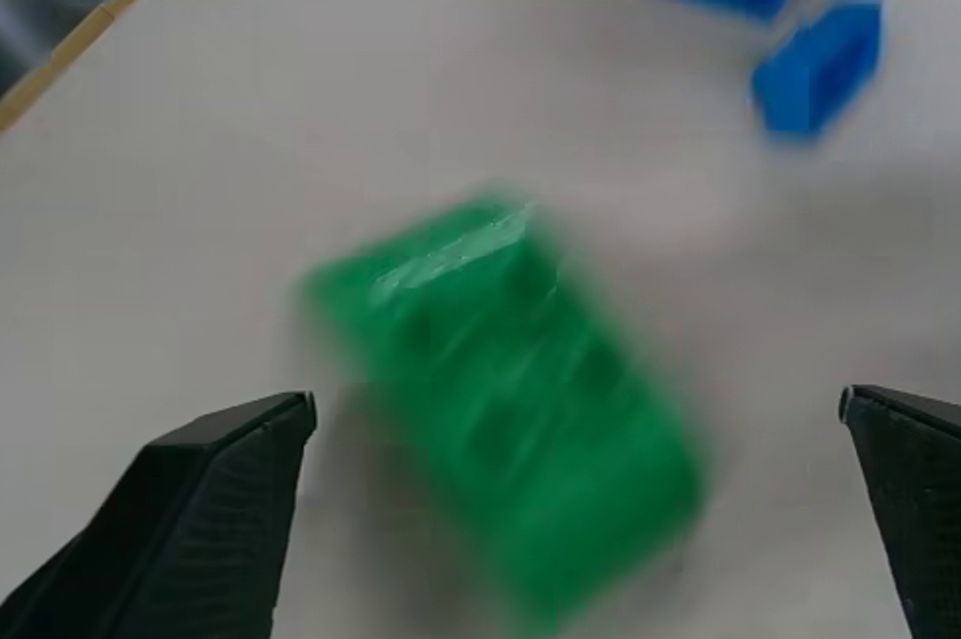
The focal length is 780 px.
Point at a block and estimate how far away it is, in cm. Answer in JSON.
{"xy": [559, 458], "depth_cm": 9.8}
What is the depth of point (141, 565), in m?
0.060
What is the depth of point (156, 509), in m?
0.065
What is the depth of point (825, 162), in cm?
15.3
